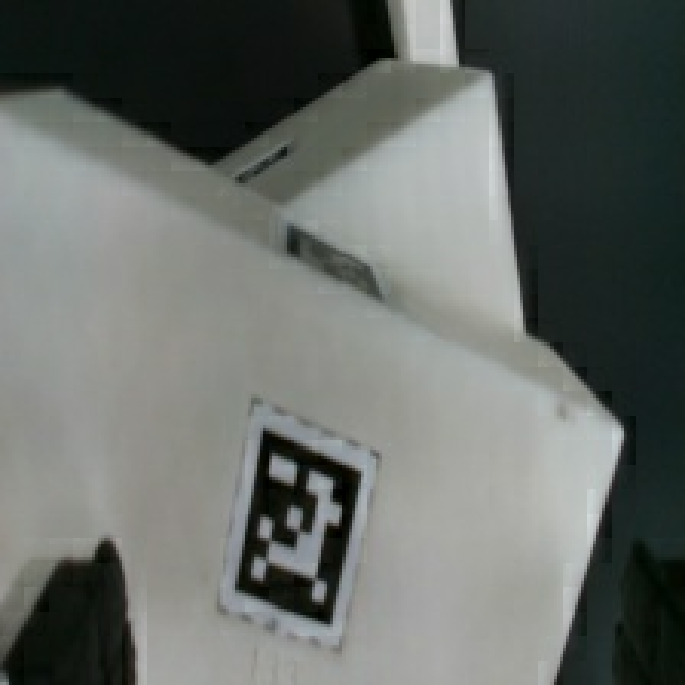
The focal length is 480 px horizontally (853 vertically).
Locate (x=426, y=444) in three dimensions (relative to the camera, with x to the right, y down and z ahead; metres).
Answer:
(0.015, 0.011, 0.091)

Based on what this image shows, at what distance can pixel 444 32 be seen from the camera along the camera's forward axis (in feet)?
0.709

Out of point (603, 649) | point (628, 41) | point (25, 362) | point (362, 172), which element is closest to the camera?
point (25, 362)

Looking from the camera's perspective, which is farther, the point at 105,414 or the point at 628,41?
the point at 628,41

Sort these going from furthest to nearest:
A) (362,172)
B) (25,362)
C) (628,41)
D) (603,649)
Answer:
(603,649), (628,41), (362,172), (25,362)

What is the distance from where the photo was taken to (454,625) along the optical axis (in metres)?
0.098

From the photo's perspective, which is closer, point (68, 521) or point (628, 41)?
point (68, 521)

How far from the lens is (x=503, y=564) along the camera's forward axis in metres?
0.097

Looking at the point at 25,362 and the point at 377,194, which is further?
the point at 377,194

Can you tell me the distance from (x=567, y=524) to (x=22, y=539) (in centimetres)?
10.1

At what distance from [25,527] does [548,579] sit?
0.098 metres

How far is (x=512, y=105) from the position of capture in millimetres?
252

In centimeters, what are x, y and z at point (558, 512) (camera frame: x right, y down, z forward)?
(4.2, 2.0, 9.7)

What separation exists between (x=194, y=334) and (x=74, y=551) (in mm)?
31

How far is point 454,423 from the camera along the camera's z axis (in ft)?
0.298

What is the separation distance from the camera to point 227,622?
91mm

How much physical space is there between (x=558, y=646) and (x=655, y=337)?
235mm

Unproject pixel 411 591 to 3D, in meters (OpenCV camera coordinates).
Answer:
(0.013, 0.028, 0.095)

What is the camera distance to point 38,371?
0.080 m

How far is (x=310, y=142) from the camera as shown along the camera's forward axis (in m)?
0.149

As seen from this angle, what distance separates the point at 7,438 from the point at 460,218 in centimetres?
9.5

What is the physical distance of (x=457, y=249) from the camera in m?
0.118
